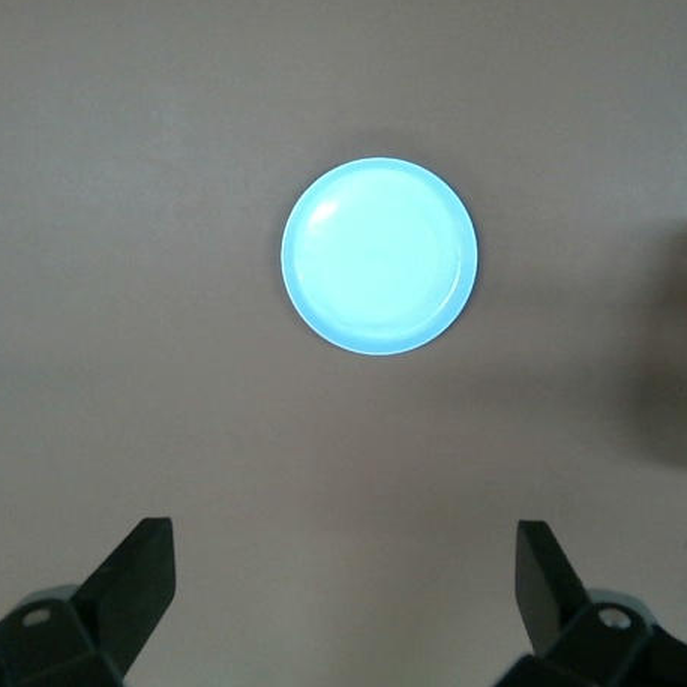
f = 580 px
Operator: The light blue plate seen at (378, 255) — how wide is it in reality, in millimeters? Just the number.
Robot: 185
